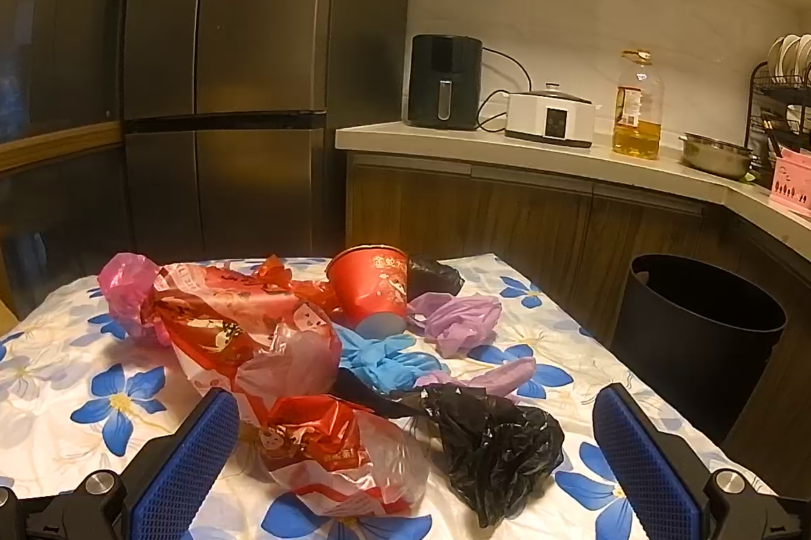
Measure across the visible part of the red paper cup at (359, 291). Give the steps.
Physical size ≈ 6.9 cm
Endpoints: (335, 291), (406, 291)
Apparent size = 406 - 335 = 71 px
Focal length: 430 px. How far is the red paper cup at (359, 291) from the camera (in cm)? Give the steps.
Distance = focal length * physical size / apparent size = 430 * 6.9 / 71 = 41.8 cm
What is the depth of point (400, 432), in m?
0.26
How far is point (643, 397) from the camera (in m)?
0.37
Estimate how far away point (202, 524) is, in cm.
20.5
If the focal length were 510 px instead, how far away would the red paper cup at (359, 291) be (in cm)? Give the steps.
Distance = focal length * physical size / apparent size = 510 * 6.9 / 71 = 49.6 cm
